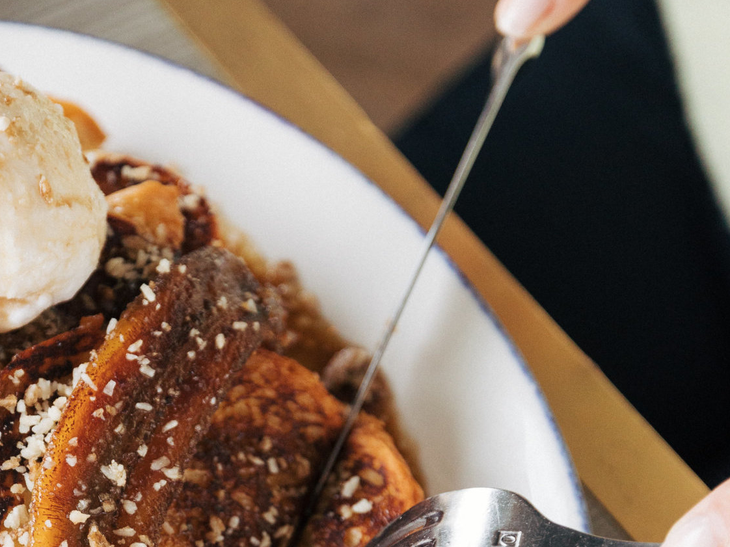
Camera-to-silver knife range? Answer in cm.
39.6

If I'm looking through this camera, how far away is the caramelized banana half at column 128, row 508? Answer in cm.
35.7

